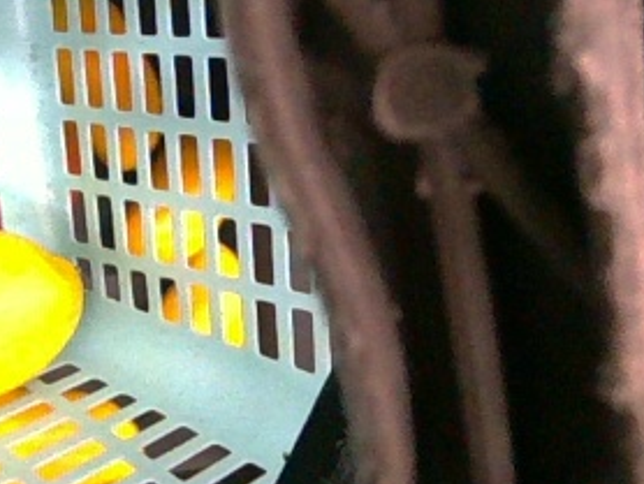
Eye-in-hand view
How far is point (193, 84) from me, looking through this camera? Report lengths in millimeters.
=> ~305mm.
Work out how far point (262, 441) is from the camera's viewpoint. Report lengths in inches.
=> ~12.1in.
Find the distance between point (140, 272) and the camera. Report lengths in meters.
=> ~0.345m.
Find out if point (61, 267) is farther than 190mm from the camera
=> Yep.
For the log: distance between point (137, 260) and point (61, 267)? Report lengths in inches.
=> ~1.1in.
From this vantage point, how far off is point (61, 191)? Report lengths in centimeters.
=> ~35.4cm.
